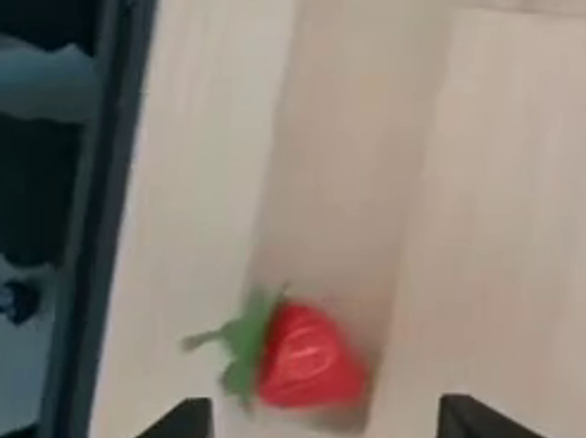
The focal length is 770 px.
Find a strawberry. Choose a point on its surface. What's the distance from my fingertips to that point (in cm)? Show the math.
Where the fingertips would meet: at (324, 428), depth ~ 10.9 cm
Strawberry: at (296, 367), depth ~ 21.2 cm
Forward = object depth - fingertip depth = 21.2 - 10.9 = 10.3 cm
Right of the fingertips ~ 0.2 cm
Down from the fingertips ~ 0.1 cm
Total distance = sqrt(forward**2 + right**2 + down**2) = sqrt(10.3**2 + 0.2**2 + 0.1**2) = 10.3 cm
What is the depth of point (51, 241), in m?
0.677
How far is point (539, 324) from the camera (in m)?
0.221
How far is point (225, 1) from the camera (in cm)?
23.9
